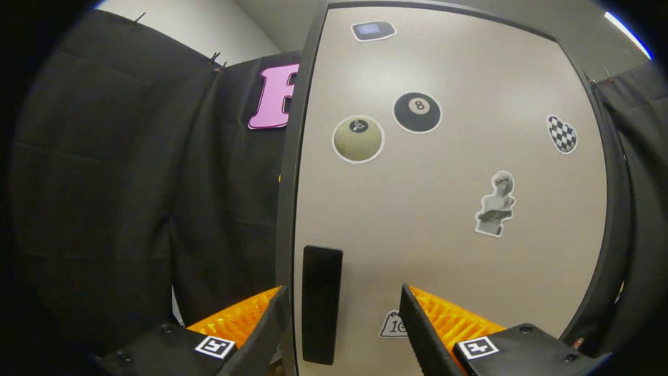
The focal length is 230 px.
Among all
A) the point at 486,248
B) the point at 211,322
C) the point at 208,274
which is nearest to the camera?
the point at 211,322

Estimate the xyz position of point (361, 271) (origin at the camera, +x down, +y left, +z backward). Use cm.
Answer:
(7.5, -2.1, -17.3)

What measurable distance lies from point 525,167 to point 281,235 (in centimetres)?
22.4

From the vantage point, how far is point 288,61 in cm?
78.5

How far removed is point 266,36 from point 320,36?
1.810 metres

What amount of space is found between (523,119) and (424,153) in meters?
0.115

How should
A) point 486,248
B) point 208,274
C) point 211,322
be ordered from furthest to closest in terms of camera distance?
point 208,274 → point 486,248 → point 211,322

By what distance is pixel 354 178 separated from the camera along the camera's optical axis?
185 millimetres

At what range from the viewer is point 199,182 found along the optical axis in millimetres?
779

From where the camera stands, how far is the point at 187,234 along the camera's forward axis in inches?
29.76

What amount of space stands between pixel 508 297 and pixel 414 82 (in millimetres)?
242

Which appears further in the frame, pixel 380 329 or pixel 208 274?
pixel 208 274

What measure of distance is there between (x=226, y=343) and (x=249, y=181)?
2.334 ft

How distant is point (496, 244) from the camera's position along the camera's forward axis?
154 mm

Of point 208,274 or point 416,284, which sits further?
point 208,274

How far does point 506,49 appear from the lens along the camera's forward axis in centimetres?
16.6

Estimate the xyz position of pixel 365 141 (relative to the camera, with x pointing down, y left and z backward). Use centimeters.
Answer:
(-4.3, -2.5, -18.7)

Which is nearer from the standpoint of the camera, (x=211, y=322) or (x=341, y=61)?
(x=211, y=322)

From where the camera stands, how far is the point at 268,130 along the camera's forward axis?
741 mm

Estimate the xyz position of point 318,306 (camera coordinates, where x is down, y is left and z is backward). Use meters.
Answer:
(0.111, 0.015, -0.170)

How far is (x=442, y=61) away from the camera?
0.181m

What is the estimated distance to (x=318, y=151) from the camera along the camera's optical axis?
0.635ft

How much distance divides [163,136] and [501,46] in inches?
40.46
